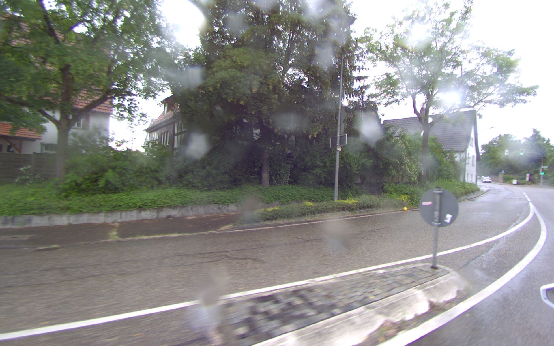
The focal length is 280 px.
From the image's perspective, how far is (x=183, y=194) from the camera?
11.3m

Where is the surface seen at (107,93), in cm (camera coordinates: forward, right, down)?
(1085, -656, -301)

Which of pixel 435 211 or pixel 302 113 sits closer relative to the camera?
pixel 435 211

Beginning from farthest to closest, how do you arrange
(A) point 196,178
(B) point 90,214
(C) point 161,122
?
(C) point 161,122
(A) point 196,178
(B) point 90,214

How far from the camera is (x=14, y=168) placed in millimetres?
12662

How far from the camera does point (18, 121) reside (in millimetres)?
12652

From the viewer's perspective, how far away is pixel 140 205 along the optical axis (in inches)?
409

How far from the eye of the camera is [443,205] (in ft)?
14.6

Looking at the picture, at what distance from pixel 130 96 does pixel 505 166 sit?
92.8 m

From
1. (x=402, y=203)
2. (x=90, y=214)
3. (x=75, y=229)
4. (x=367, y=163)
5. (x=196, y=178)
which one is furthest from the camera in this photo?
(x=367, y=163)

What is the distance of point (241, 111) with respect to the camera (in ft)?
35.1

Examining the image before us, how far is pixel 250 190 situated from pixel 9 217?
8.16 meters

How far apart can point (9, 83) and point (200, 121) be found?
5.60 meters

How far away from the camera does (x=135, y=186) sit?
11244 mm

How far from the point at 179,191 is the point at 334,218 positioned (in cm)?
627

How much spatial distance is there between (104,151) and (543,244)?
13.9m

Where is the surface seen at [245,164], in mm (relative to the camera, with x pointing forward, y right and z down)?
(14178, -1671, -517)

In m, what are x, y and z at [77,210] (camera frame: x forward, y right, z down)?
(9.44, -6.70, 1.14)

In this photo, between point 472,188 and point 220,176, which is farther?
point 472,188

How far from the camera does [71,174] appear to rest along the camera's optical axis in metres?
9.70

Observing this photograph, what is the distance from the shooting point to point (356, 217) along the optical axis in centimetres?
1099

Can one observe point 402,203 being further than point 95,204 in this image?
Yes

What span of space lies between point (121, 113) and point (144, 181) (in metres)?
3.90
